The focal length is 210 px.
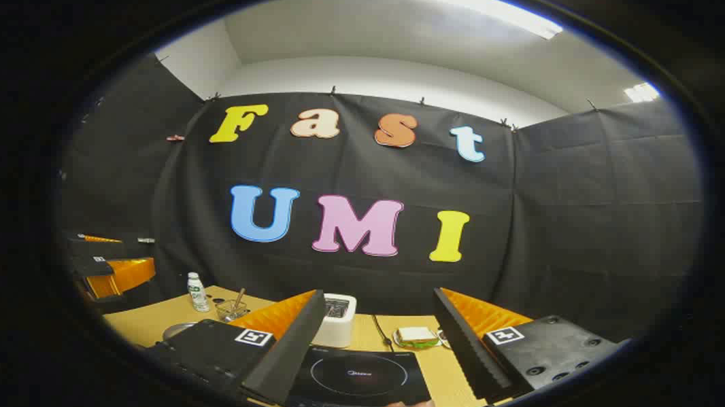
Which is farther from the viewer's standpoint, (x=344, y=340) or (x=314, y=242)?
(x=314, y=242)

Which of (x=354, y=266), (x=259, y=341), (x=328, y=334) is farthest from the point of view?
(x=354, y=266)

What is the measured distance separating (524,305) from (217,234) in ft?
5.200

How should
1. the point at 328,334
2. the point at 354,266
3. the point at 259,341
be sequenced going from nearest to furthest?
1. the point at 259,341
2. the point at 328,334
3. the point at 354,266

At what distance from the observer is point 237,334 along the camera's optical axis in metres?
0.061

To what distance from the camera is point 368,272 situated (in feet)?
2.630

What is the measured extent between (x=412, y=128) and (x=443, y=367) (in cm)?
106.3

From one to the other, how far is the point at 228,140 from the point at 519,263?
1.634 metres

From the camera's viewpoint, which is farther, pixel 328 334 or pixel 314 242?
pixel 314 242

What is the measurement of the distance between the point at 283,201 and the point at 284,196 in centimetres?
2.4

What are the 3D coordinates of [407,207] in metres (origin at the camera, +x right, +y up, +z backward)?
(0.183, -0.018, -0.840)

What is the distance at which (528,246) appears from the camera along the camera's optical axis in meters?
0.728

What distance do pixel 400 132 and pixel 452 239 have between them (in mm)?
602

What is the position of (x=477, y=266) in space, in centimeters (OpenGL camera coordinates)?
(54.0, -32.5, -81.2)

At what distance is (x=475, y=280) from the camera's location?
2.636 feet

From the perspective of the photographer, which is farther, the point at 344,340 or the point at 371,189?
the point at 371,189

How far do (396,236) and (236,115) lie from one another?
1092 mm

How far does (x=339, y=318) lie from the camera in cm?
42.9

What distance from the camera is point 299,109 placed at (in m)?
0.910

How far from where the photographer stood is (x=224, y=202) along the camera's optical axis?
828 mm

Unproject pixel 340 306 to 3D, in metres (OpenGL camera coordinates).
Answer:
(-0.073, -0.352, -0.549)

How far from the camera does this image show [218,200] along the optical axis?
0.818 m

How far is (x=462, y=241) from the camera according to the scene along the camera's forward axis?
82.6 centimetres
